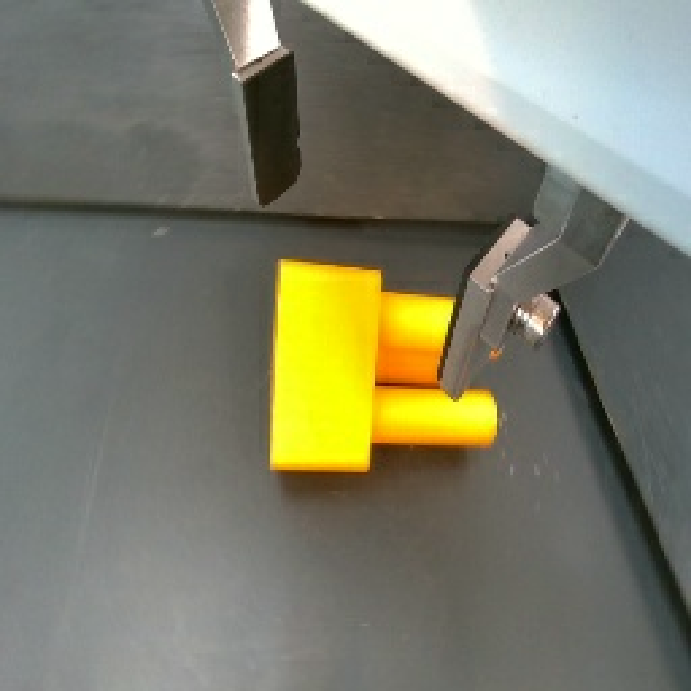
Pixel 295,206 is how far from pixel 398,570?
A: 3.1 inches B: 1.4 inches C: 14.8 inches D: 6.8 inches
D
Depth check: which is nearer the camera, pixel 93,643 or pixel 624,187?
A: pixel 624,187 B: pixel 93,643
A
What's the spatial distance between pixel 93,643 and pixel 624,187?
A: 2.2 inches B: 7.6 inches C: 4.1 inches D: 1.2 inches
B
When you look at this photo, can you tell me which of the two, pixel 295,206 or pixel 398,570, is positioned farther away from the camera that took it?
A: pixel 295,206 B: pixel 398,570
A
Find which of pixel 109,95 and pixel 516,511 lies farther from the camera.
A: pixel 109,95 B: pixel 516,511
A
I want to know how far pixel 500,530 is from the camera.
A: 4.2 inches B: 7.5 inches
B
